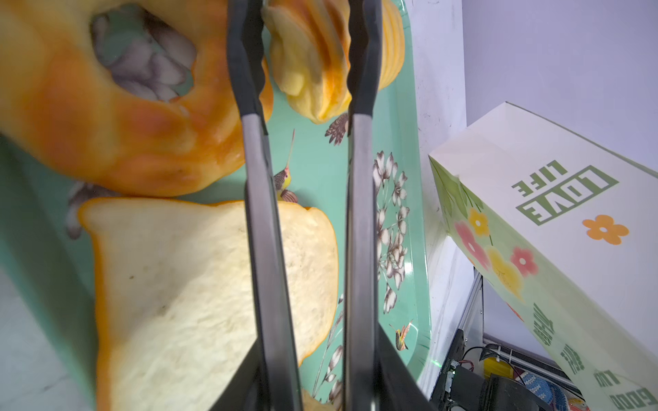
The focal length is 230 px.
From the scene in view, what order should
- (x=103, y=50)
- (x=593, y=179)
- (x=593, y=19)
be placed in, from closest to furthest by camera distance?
1. (x=103, y=50)
2. (x=593, y=179)
3. (x=593, y=19)

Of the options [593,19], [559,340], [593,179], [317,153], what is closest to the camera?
[317,153]

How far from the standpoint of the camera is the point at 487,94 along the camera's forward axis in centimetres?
50.1

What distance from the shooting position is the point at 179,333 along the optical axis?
0.328 feet

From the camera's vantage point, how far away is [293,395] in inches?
2.38

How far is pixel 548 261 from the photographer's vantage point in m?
0.20

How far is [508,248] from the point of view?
243 millimetres

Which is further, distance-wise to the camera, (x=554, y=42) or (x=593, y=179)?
(x=554, y=42)

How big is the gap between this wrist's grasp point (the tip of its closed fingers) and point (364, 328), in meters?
0.04

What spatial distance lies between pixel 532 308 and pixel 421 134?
0.765 feet

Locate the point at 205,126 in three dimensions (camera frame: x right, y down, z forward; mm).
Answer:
(-51, -31, 100)

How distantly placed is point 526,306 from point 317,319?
0.864ft

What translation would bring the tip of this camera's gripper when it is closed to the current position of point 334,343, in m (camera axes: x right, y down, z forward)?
(0.011, 0.069, 0.118)

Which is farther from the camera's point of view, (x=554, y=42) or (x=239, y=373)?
(x=554, y=42)

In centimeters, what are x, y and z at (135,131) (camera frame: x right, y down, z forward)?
(-6.8, -2.4, 8.4)

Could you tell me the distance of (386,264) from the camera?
0.27 meters

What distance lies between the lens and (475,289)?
0.64m

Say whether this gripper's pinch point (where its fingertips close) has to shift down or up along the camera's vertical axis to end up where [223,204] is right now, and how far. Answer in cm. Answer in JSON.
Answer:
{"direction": "up", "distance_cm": 5.0}

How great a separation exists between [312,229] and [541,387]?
965 millimetres

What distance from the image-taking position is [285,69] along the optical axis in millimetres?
118

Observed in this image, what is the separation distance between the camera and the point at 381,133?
24.5cm

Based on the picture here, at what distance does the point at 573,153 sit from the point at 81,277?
0.37 metres

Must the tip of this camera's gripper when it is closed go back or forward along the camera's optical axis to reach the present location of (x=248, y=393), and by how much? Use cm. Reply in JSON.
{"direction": "back", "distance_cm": 3.8}

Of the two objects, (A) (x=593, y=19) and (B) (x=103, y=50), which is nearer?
(B) (x=103, y=50)

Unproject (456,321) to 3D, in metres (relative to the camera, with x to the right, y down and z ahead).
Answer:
(0.302, 0.253, 0.523)

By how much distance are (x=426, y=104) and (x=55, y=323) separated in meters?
0.39

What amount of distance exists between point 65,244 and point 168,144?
54 mm
